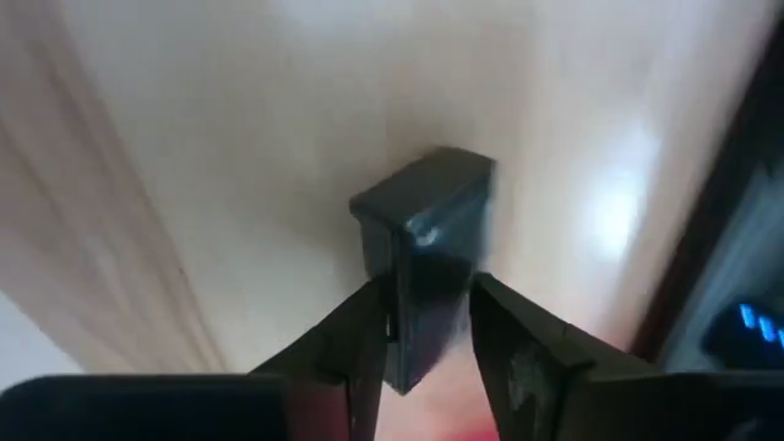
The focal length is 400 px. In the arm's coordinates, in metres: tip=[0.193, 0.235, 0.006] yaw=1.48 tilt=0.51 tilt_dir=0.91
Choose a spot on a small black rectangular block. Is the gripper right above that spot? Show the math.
Small black rectangular block: pixel (426, 265)
Going straight down, the gripper lands at: (431, 293)
Error right in the image ≈ -0.007 m
Error up in the image ≈ 0.018 m
Image right, in the arm's axes = (cos(yaw), sin(yaw)) = (cos(1.48), sin(1.48)) = (0.091, 0.996)
Image up, in the arm's axes = (-sin(yaw), cos(yaw)) = (-0.996, 0.091)
Move = error right · image right + error up · image up = -0.007 · (0.091, 0.996) + 0.018 · (-0.996, 0.091) = (-0.019, -0.005) m
Target = tip + move = (0.193, 0.235) + (-0.019, -0.005) = (0.174, 0.230) m
Length of the move = √((-0.019)² + (-0.005)²) = 0.01965 m
Lined up (within 0.02 m)? 0.01965 < 0.02, so yes
